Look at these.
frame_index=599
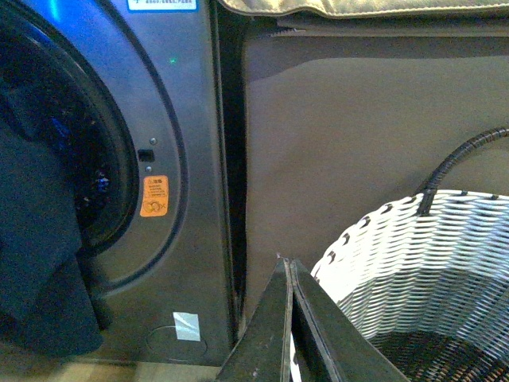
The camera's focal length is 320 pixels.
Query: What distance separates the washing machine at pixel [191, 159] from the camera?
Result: 363 millimeters.
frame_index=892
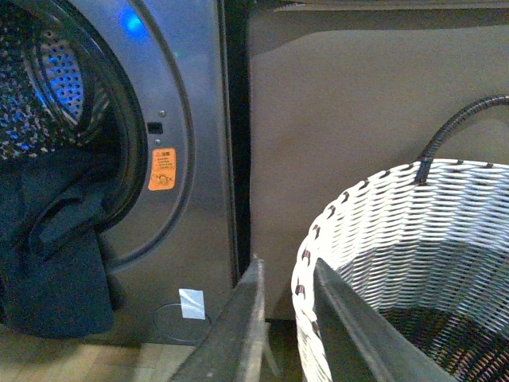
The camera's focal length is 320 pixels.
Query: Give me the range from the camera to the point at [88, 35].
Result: 339 millimeters.
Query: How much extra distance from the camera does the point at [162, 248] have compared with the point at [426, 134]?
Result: 103 millimeters.
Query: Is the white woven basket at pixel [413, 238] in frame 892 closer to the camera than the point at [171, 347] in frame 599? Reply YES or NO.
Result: YES.
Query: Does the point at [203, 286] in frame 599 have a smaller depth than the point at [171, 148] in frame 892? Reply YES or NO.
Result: NO.
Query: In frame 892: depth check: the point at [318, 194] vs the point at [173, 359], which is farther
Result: The point at [173, 359].
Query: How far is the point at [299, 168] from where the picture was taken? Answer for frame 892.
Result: 416 millimeters.
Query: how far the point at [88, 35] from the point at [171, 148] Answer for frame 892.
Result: 148 millimeters.
